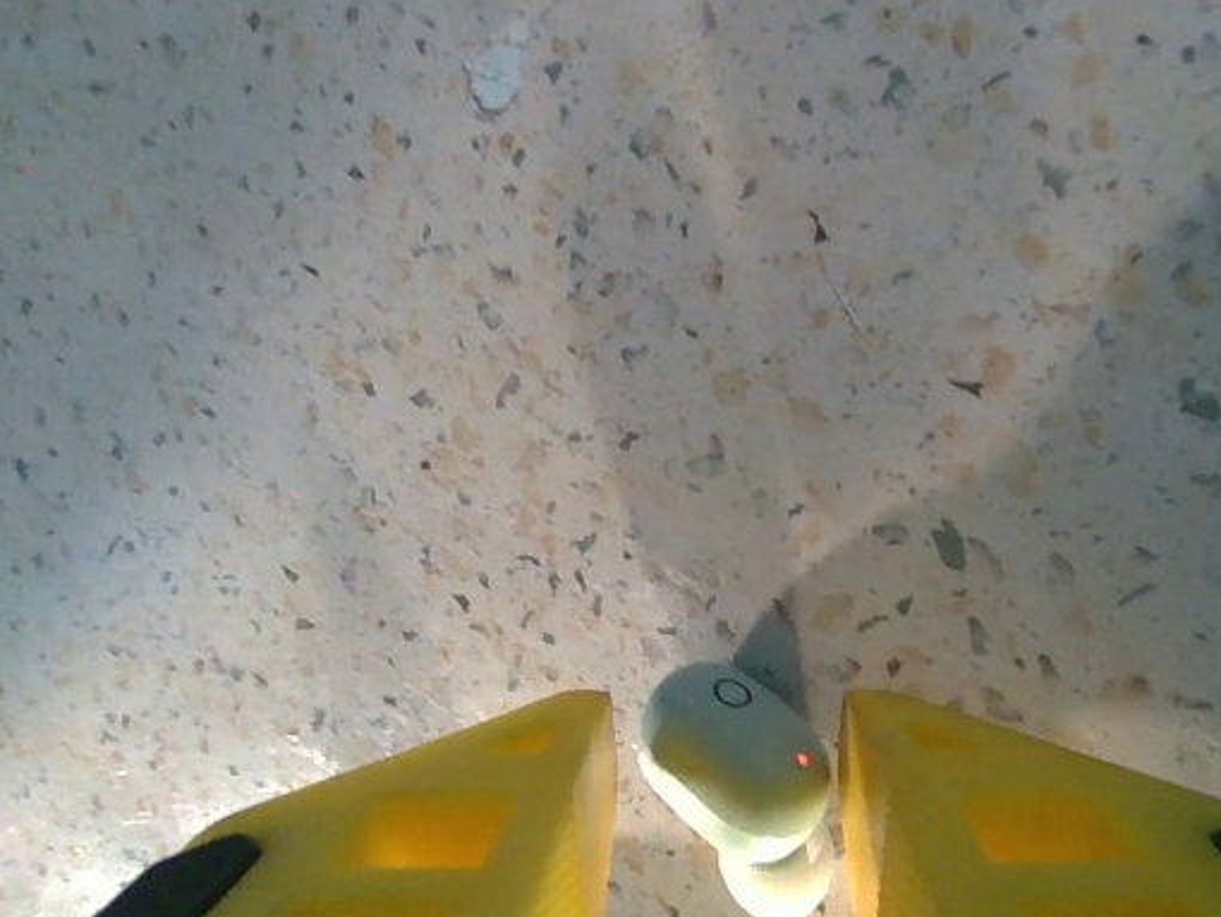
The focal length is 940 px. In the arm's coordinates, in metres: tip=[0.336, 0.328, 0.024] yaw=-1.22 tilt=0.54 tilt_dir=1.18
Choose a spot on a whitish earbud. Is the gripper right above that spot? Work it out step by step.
Whitish earbud: pixel (738, 762)
Spot straight below the gripper: (740, 722)
Error right in the picture ≈ 0.000 m
Error up in the picture ≈ -0.003 m
Picture right, in the arm's axes = (cos(yaw), sin(yaw)) = (cos(-1.22), sin(-1.22)) = (0.344, -0.939)
Picture up, in the arm's axes = (-sin(yaw), cos(yaw)) = (0.939, 0.344)
Move = error right × picture right + error up × picture up = 0.000 × (0.344, -0.939) + (-0.003) × (0.939, 0.344) = (-0.003, -0.001) m
New position = tip + move = (0.336, 0.328) + (-0.003, -0.001) = (0.333, 0.327) m
Length of the move = √((-0.003)² + (-0.001)²) = 0.003 m
Lined up (within 0.02 m)? 0.003 < 0.02, so yes
